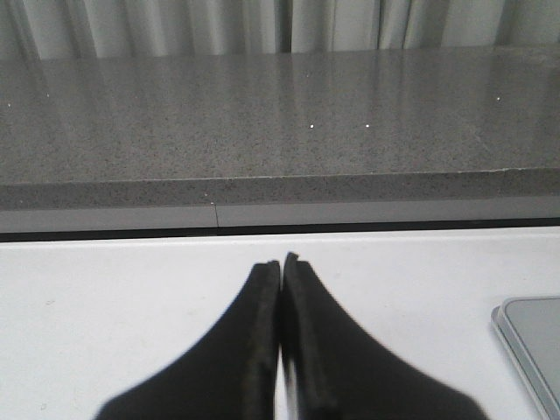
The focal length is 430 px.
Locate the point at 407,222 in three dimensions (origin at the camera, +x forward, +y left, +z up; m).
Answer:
(0.588, -0.173, -0.044)

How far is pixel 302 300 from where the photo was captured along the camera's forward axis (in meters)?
0.096

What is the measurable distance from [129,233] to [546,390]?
1.641 ft

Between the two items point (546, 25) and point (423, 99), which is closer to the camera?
point (423, 99)

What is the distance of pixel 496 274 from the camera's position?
514 mm

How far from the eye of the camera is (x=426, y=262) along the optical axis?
1.754 ft

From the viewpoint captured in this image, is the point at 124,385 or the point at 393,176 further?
the point at 393,176

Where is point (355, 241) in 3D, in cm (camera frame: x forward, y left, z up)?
(57.1, -10.0, -6.8)

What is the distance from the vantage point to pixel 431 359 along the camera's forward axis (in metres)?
0.421

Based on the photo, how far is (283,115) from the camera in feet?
2.307

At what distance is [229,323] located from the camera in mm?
86

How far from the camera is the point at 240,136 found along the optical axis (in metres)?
0.639

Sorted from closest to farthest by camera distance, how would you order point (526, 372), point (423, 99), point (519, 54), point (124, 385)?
point (526, 372)
point (124, 385)
point (423, 99)
point (519, 54)

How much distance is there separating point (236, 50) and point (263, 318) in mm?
1060

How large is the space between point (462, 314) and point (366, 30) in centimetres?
75.8

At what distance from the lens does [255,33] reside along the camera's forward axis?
105.0 cm

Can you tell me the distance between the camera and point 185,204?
558 millimetres

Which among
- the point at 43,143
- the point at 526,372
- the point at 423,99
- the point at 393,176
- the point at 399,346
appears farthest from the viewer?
the point at 423,99

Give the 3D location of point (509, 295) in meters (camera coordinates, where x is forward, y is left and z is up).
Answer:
(0.486, -0.257, -0.118)

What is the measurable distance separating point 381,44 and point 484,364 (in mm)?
823

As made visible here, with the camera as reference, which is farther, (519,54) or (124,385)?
(519,54)

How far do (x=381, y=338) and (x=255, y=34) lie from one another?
2.708 ft

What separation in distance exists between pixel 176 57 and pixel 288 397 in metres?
1.043
